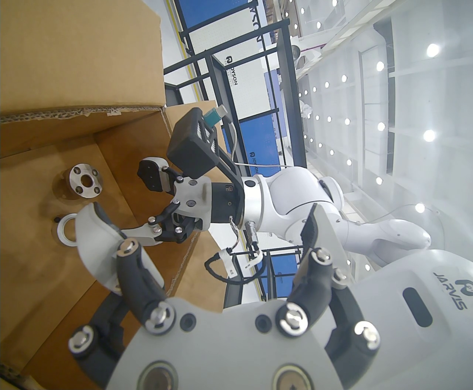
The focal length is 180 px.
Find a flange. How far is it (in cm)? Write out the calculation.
Position in the image: (82, 181)
Opposite edges: (79, 163), (88, 198)
Span in pixels = sqrt((88 - 79)^2 + (198 - 163)^2) = 36 px
Real span ≈ 5.6 cm
Depth = focal length * real span / span in pixels = 180 * 5.6 / 36 = 28.0 cm
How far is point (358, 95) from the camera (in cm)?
430.8
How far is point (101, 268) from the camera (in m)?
0.08
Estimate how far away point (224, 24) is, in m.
2.38
